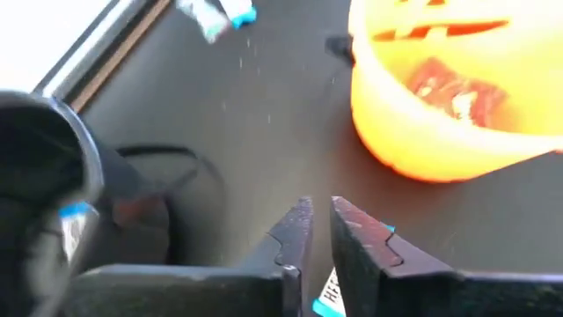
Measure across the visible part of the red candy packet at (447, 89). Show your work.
Real span ≈ 7.6 cm
Edges: (414, 74), (491, 109)
Span in the image = √((491 − 414)² + (109 − 74)²) = 85 px
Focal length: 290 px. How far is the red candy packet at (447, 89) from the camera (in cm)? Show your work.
Distance from the camera = focal length × real span ÷ span in the image = 290 × 7.6 ÷ 85 = 25.9 cm
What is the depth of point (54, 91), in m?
0.323
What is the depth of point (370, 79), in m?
0.173
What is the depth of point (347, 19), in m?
0.340
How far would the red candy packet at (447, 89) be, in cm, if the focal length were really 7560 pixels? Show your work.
Distance from the camera = focal length × real span ÷ span in the image = 7560 × 7.6 ÷ 85 = 676.0 cm
